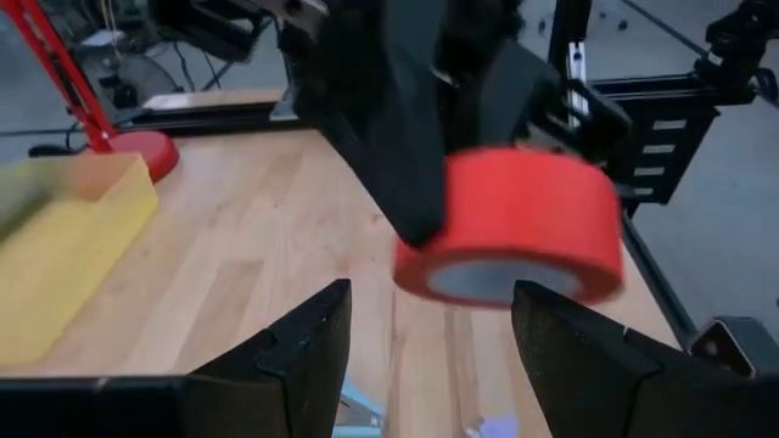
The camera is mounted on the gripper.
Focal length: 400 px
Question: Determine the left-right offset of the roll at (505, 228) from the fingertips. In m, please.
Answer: 0.014 right

